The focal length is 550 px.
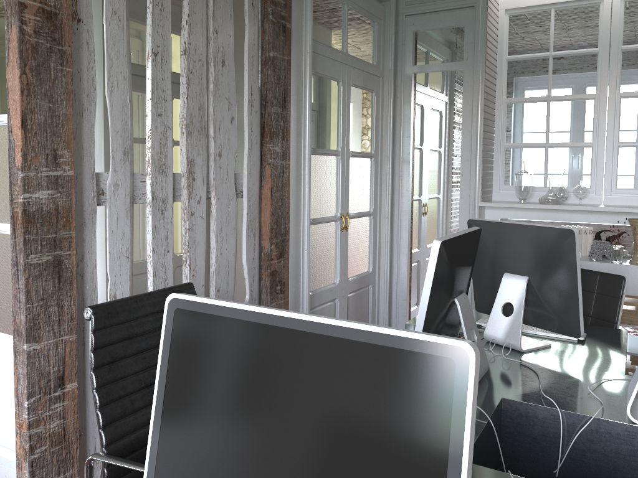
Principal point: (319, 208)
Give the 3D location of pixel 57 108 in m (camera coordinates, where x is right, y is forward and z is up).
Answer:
(-0.82, 1.73, 0.31)

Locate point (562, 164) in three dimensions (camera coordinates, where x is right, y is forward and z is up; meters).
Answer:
(1.72, 3.88, 0.31)

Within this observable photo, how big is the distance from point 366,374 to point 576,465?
1.23m

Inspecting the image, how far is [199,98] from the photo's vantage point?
234cm

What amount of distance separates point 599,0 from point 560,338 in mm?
2564

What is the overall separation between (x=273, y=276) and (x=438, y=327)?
1272 millimetres

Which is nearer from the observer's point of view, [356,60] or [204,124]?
[204,124]

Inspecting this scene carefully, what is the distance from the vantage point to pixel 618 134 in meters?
3.68

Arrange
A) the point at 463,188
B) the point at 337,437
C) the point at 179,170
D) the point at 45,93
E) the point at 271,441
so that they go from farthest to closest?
1. the point at 179,170
2. the point at 463,188
3. the point at 45,93
4. the point at 271,441
5. the point at 337,437

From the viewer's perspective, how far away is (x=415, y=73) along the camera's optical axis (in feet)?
13.2

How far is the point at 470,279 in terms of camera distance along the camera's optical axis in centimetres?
191

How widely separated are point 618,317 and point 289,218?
169 centimetres

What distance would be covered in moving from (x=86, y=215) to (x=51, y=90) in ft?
1.40

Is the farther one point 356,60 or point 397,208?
point 397,208

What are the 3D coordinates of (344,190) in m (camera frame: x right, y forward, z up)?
(0.16, 3.54, 0.12)

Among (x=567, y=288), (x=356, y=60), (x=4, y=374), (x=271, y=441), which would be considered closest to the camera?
(x=271, y=441)

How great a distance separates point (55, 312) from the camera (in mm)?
1756

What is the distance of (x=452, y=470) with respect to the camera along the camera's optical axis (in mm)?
621

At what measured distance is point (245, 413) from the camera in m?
0.77

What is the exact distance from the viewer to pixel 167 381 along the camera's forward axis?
0.84m

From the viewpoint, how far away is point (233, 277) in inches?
102

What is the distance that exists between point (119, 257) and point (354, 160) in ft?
6.54
